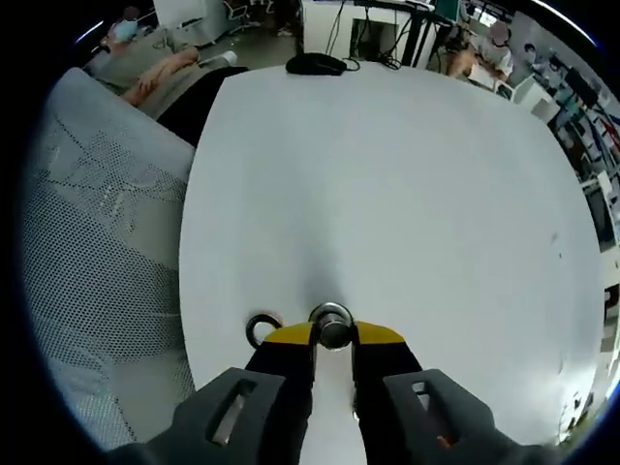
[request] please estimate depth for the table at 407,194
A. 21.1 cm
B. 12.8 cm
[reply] A. 21.1 cm
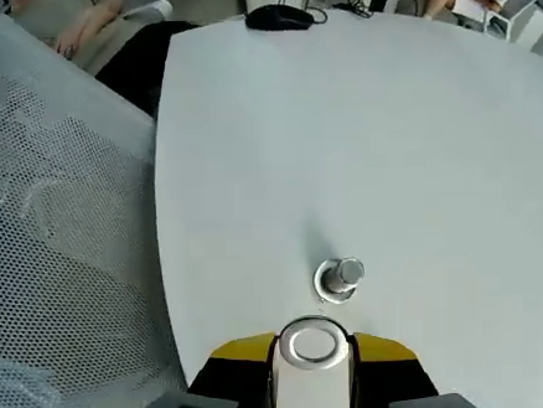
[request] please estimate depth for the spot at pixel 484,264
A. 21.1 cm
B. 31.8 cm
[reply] A. 21.1 cm
